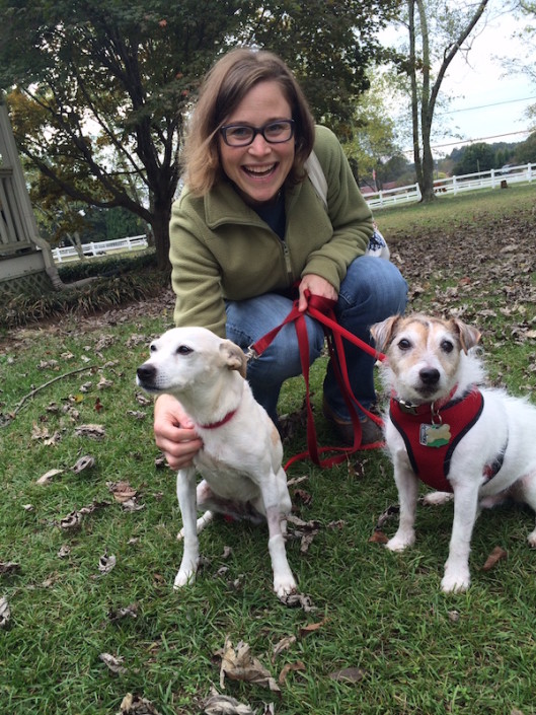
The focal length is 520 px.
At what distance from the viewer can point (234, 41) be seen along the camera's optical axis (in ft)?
31.8

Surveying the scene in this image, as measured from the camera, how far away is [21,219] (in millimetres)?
10906

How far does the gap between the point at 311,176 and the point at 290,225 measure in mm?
322

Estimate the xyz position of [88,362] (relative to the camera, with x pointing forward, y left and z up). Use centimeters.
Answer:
(610, 209, -6)

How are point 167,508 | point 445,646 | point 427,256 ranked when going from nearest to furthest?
point 445,646, point 167,508, point 427,256

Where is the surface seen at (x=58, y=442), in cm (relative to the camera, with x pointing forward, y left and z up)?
(402, 162, -66)

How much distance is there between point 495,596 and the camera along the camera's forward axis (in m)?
2.21

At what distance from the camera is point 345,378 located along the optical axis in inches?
125

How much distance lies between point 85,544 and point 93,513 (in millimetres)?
281

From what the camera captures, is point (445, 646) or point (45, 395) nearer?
point (445, 646)

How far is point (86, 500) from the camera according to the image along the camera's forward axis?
325cm

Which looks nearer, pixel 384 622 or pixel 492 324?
pixel 384 622

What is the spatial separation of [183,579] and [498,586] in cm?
142

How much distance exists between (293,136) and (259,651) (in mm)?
2538

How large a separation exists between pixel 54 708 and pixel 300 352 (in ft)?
6.69

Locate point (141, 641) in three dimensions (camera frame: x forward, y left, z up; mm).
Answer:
(2213, 536, -1202)

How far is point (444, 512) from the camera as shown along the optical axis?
9.20 ft

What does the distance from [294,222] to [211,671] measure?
238cm

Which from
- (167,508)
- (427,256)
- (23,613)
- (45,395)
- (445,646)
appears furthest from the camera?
(427,256)

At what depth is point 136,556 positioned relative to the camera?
2.71m

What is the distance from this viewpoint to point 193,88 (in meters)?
8.80

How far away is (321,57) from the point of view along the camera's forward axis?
412 inches

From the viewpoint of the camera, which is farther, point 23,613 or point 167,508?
point 167,508
